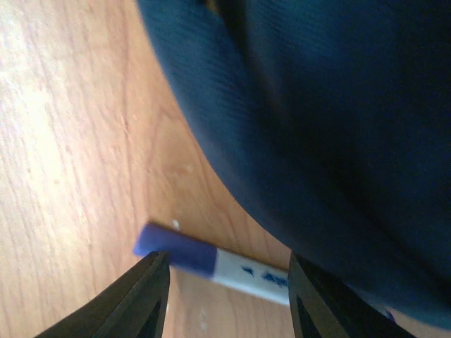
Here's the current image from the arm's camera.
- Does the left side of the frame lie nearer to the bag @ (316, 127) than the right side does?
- No.
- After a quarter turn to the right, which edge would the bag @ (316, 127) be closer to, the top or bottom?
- Bottom.
